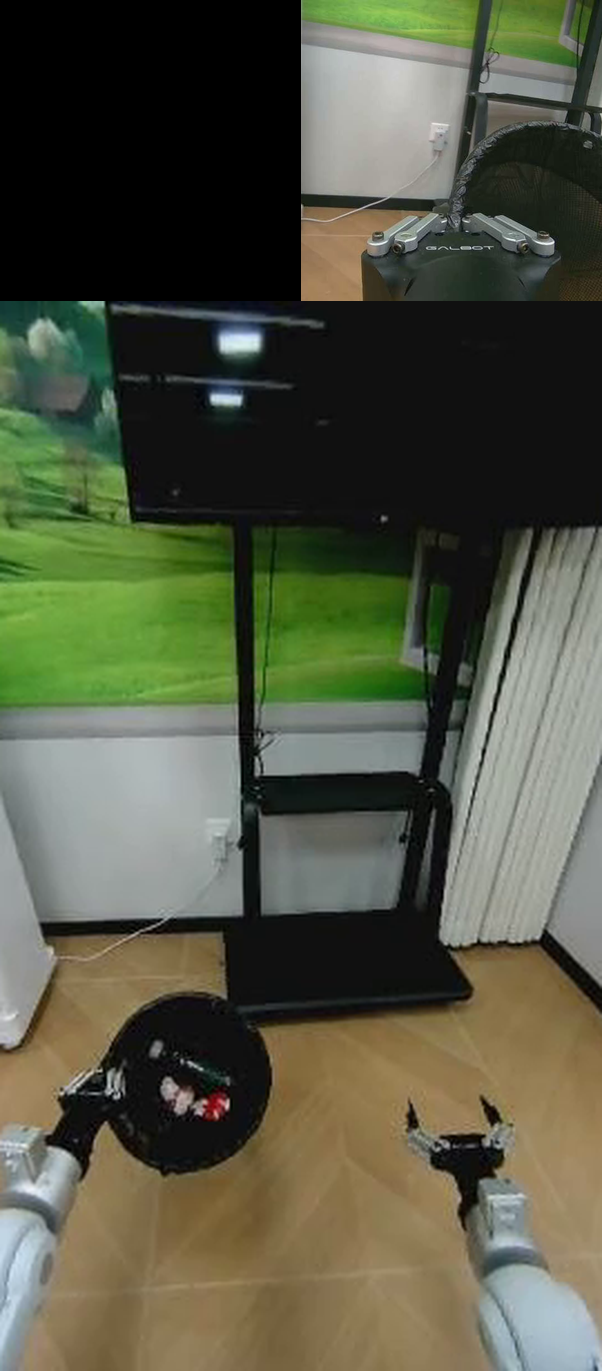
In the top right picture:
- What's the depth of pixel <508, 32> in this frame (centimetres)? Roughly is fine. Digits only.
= 113
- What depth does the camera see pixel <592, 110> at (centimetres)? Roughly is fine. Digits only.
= 97
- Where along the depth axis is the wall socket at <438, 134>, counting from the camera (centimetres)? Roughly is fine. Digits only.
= 113
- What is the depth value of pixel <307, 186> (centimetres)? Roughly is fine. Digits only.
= 106
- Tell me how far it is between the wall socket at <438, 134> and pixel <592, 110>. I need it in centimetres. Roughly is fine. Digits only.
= 63
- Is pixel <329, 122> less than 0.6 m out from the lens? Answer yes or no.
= No
